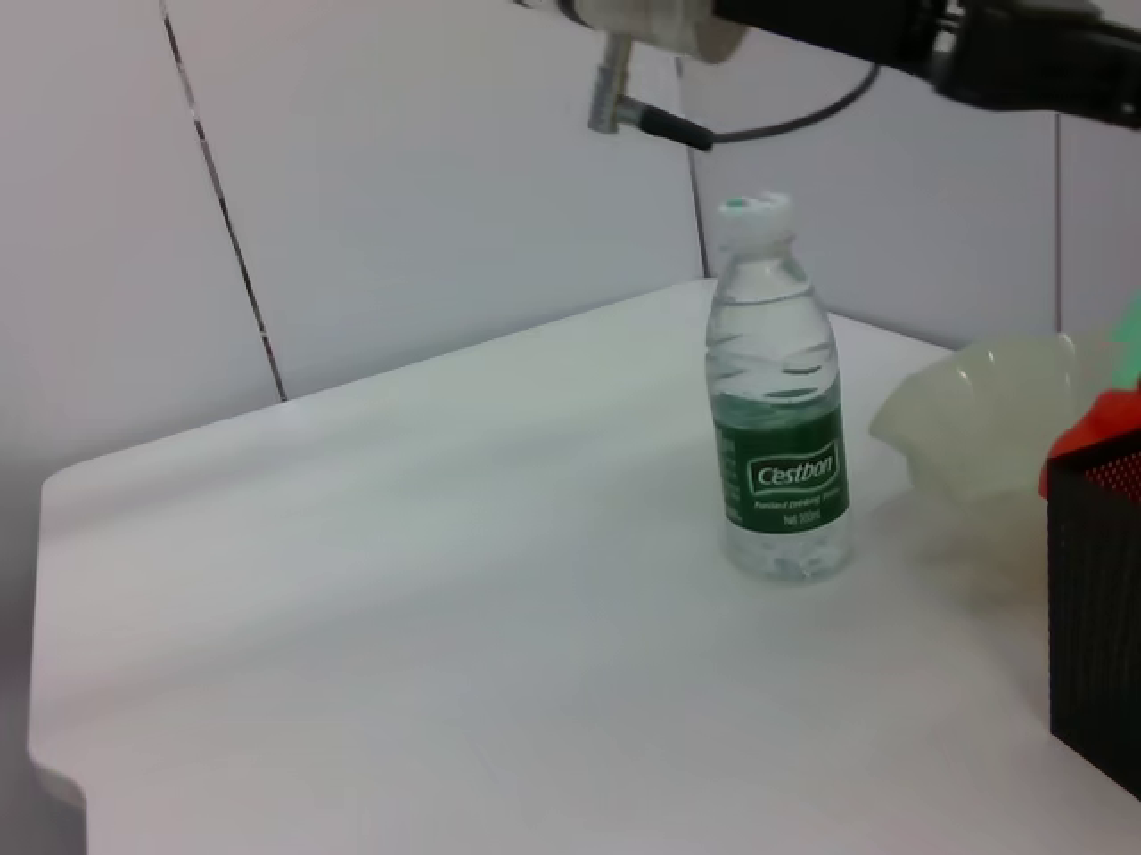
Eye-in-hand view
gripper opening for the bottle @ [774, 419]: 5.8 centimetres.
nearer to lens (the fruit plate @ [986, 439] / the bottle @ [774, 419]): The bottle.
